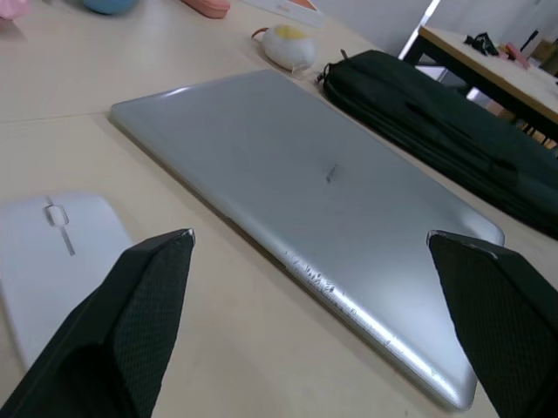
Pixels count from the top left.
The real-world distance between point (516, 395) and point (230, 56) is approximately 445 mm.
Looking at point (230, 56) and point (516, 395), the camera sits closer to point (516, 395).
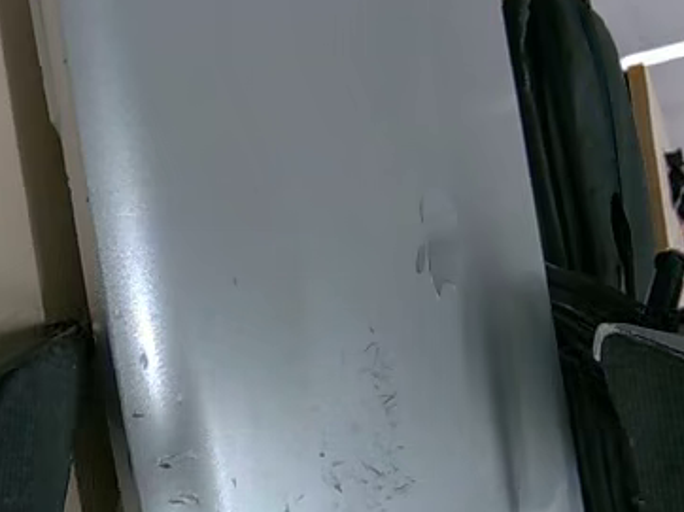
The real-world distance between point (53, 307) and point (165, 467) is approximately 25 mm.
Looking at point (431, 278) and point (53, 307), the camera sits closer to point (53, 307).
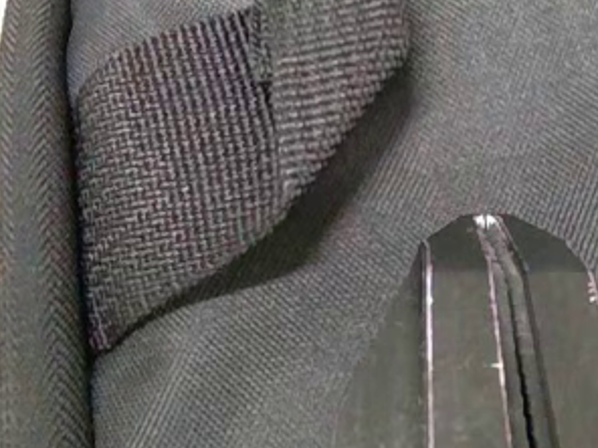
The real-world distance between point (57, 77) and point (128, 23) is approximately 14 mm.
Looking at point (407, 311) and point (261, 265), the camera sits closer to point (407, 311).
